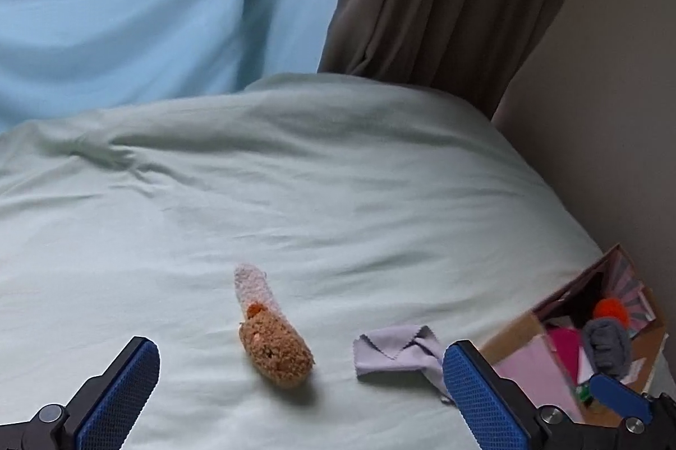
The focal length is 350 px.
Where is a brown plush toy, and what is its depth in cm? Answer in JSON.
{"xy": [275, 347], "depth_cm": 25.9}
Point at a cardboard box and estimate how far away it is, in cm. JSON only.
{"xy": [513, 337], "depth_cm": 28.2}
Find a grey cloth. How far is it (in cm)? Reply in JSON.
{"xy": [409, 347], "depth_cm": 32.3}
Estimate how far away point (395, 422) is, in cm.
27.9
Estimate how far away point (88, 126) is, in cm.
40.0
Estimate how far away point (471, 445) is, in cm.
27.1
